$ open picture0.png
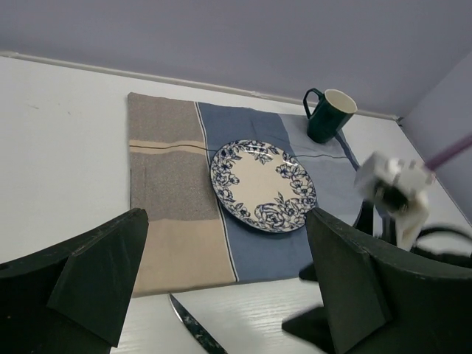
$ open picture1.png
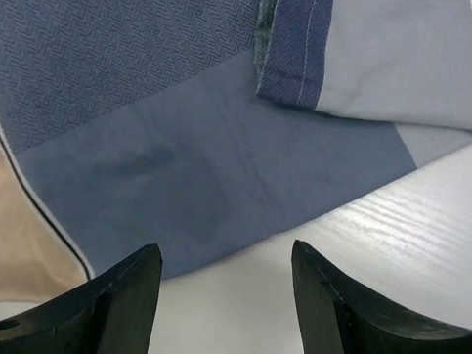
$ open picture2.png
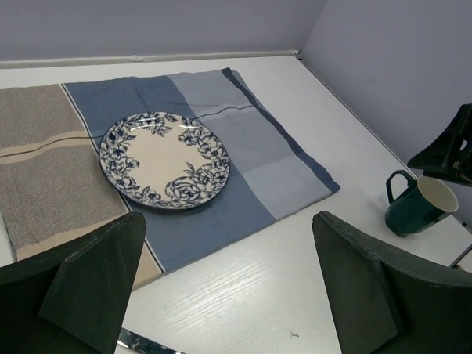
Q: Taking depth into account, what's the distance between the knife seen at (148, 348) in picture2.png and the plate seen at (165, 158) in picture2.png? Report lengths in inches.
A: 11.5
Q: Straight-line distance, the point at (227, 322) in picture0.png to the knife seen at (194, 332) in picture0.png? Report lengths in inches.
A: 1.8
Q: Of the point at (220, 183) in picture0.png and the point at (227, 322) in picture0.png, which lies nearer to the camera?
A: point at (227, 322) in picture0.png
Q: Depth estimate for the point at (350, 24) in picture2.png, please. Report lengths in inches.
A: 33.5
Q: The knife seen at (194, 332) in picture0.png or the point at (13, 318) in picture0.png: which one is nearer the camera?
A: point at (13, 318) in picture0.png
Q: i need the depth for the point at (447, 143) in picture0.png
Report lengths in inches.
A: 33.0
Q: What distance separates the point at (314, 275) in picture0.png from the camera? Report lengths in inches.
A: 13.0
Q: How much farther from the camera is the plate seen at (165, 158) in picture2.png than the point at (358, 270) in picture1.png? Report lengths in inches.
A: 12.0
